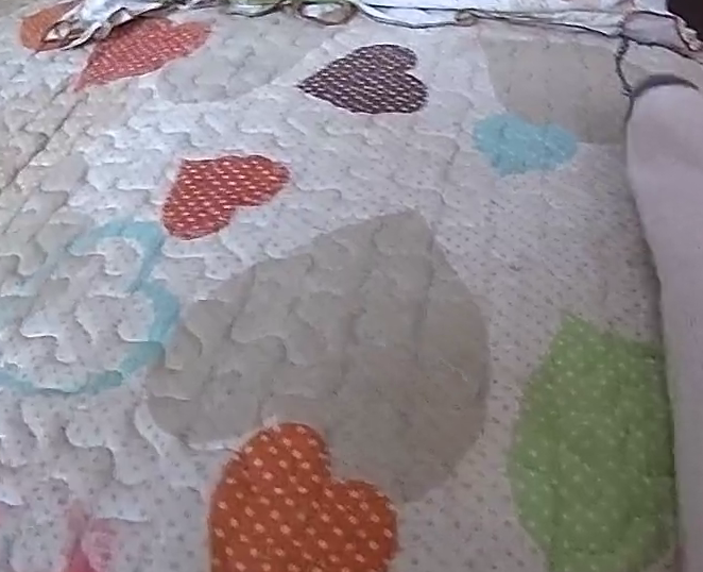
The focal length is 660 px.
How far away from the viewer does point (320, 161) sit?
302 millimetres

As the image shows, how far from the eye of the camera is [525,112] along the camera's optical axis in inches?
12.98

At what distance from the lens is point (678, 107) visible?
0.256 m

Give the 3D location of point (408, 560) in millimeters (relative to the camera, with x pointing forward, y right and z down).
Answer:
(157, 14, 70)

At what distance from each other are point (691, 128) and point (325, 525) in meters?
0.215

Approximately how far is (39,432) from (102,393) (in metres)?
0.025

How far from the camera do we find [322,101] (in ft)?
1.124

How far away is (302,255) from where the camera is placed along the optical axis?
9.93 inches

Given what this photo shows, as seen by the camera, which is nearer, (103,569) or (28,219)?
(103,569)

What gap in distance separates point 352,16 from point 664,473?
1.161ft

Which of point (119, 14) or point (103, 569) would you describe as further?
point (119, 14)

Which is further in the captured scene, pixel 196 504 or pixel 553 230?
pixel 553 230

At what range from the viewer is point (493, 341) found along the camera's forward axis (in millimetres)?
212

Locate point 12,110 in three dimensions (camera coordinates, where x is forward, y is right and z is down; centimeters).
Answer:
(35.6, -21.0, -11.8)

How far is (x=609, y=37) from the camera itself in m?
0.402

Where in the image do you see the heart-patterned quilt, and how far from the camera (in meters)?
[276, 336], 0.221 meters

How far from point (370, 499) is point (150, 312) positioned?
0.114 metres

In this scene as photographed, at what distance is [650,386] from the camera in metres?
0.192
